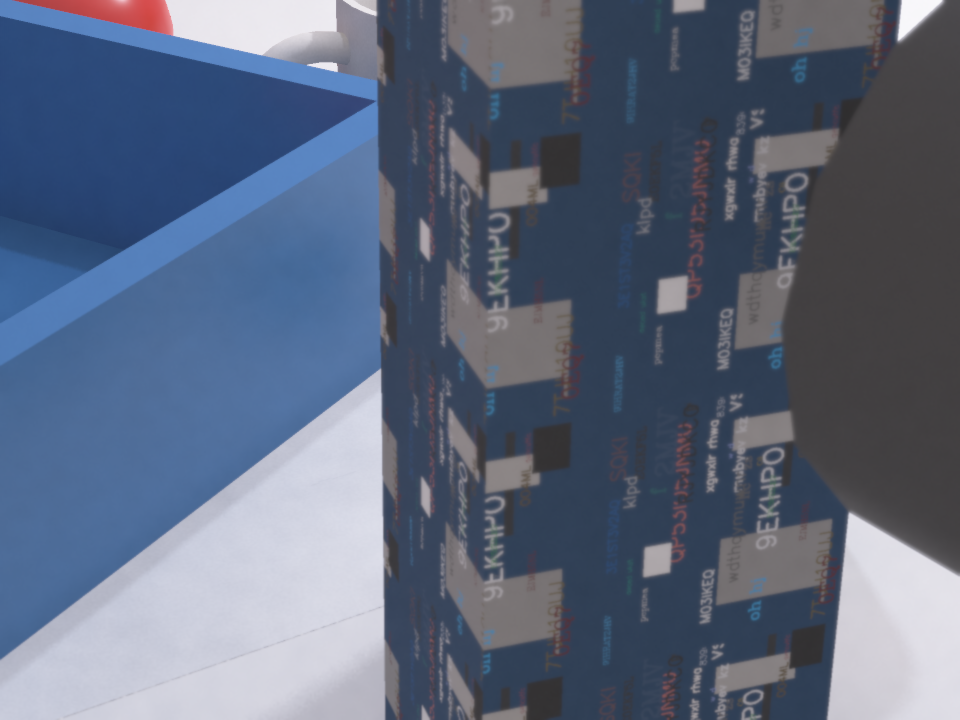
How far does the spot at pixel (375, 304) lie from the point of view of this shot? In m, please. Close to 0.649 m.
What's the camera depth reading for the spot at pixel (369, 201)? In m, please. Looks like 0.632 m.
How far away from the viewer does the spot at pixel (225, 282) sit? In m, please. Its depth is about 0.576 m.
